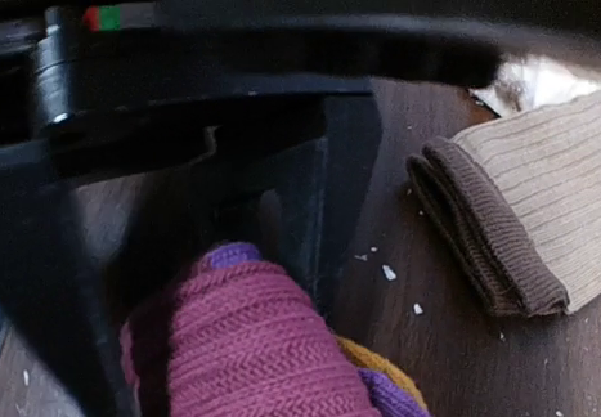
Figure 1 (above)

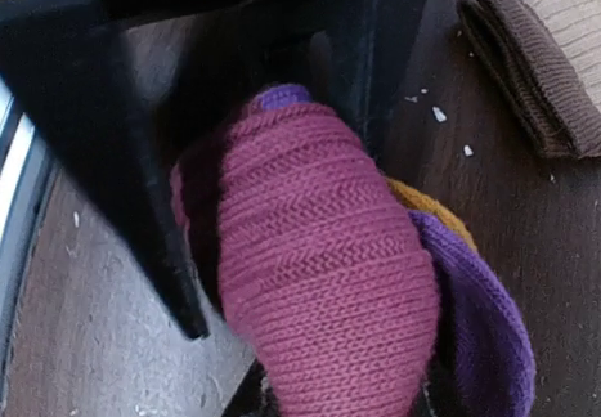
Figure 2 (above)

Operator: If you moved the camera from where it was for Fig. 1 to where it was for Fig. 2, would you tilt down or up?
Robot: Down
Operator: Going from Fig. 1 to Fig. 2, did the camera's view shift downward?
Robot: Yes
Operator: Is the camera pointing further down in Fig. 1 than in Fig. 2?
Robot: No
